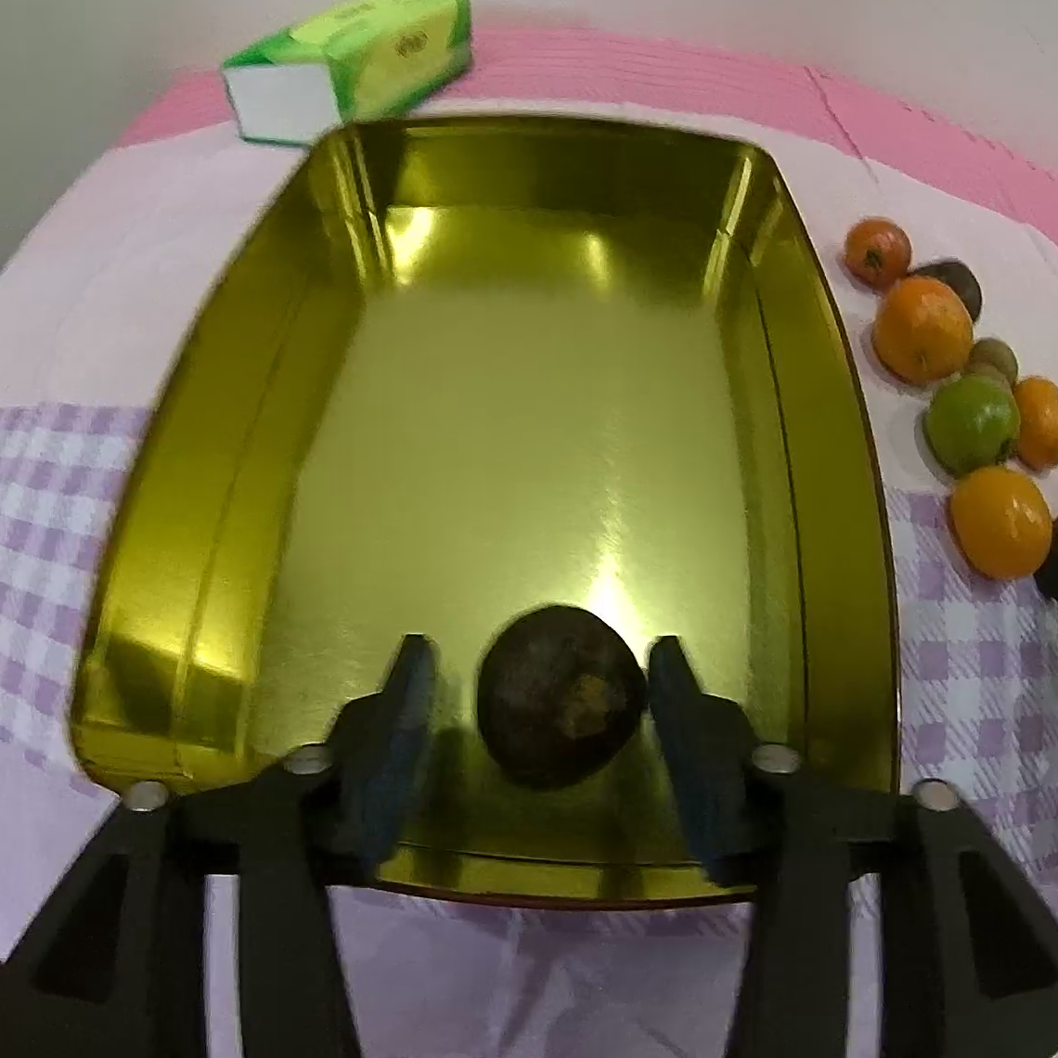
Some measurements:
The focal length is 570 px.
How far apart are the gold-lined tin at x=806, y=268 and the dark wrinkled fruit at x=561, y=693 in real space, point to point?
(A) 14 cm
(B) 29 cm
(C) 59 cm
A
7 cm: is the dark wrinkled fruit wider than that?
(A) Yes
(B) No
B
Camera distance of the dark wrinkled fruit?
(A) 5 cm
(B) 11 cm
B
